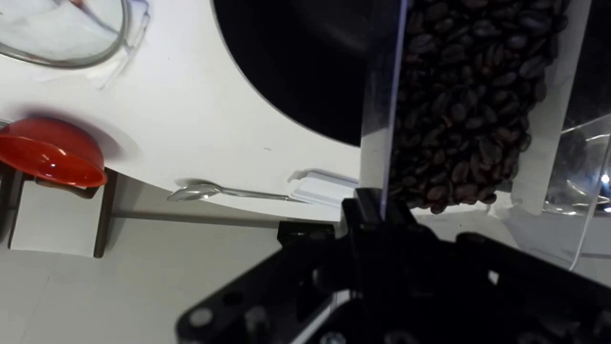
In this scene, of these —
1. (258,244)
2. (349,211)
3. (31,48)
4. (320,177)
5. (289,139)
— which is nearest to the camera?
(349,211)

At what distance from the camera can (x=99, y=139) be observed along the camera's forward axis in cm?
56.6

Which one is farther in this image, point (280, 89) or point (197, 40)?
point (197, 40)

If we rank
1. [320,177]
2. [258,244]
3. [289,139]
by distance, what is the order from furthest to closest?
[258,244]
[320,177]
[289,139]

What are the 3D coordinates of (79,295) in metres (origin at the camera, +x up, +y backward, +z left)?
(-0.540, -1.541, 0.992)

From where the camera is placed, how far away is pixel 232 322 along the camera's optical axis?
83 millimetres

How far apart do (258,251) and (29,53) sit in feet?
4.113

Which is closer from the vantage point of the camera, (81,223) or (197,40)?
(197,40)

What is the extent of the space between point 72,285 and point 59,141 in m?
1.381

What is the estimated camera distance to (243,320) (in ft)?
0.277

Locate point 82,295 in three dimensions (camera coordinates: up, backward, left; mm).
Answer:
(-543, -1538, 980)

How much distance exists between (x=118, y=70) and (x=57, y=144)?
0.193 m

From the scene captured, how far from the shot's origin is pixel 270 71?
0.251 metres

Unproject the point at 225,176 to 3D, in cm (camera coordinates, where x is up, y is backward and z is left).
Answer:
(-0.7, -64.1, 14.8)

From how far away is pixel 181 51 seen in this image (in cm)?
35.9

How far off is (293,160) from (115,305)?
4.525 feet

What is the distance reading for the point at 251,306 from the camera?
88 mm

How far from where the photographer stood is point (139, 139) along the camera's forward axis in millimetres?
550

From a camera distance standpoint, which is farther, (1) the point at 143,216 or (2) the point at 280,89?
(1) the point at 143,216

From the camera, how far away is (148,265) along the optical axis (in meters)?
1.553

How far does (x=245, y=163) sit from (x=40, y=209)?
1.499 metres

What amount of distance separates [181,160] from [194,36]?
307mm

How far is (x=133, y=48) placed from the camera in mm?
355
